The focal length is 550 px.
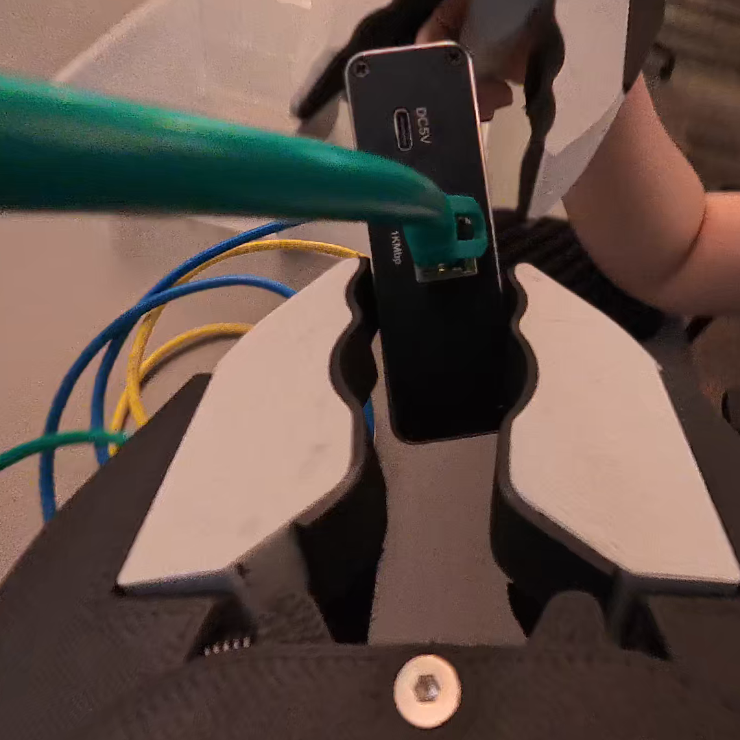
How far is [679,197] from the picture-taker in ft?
1.153

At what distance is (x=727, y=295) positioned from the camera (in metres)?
0.383

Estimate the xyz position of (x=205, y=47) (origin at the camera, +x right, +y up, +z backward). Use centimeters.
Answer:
(-15.5, 31.2, -52.2)

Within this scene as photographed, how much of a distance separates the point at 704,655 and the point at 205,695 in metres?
0.048

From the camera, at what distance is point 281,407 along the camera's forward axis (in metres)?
0.090

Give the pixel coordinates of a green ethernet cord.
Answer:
(71, 147)

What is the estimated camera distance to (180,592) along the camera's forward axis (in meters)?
0.069

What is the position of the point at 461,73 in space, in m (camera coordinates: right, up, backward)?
(0.020, 0.063, -0.108)

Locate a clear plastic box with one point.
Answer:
[185, 47]

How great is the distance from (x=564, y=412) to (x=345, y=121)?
0.504m

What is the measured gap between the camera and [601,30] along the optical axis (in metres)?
0.159

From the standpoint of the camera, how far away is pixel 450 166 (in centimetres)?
10.9

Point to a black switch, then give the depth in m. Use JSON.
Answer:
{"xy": [438, 346], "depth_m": 0.116}

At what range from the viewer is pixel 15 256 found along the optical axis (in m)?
0.415

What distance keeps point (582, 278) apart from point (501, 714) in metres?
0.447

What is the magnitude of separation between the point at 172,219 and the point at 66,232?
7.1 centimetres

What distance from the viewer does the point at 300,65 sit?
6.08 inches
